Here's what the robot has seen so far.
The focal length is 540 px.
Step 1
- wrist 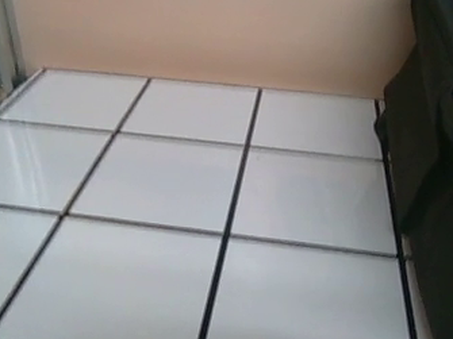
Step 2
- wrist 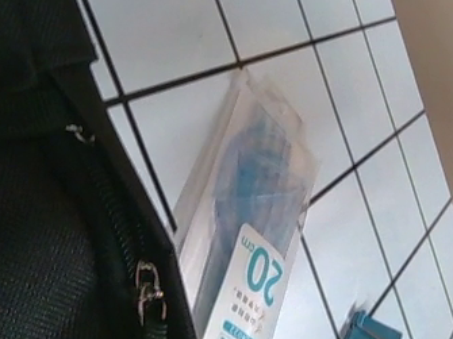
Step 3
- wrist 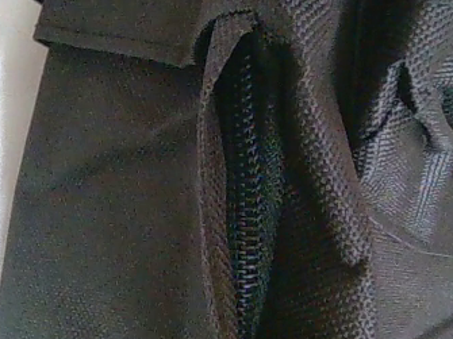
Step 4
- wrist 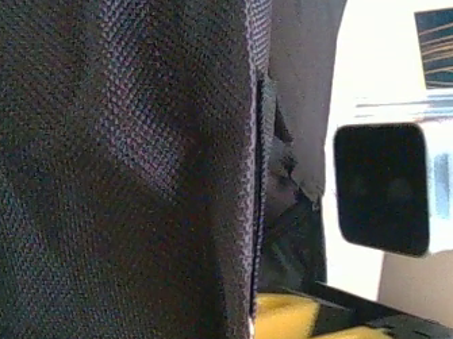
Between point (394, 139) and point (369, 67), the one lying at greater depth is point (369, 67).
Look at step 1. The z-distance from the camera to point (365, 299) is 273mm.
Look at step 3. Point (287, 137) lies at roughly 93mm from the camera.
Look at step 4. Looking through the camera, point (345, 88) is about 882mm away.
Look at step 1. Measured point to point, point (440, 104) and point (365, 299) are 103mm apart.
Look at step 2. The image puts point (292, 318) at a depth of 317mm.
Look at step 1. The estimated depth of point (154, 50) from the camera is 498mm.
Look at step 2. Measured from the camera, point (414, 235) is 480mm away.
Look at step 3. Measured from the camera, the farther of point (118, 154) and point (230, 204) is point (118, 154).
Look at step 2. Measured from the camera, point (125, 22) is 262mm away.
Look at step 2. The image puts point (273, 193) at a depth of 315mm.
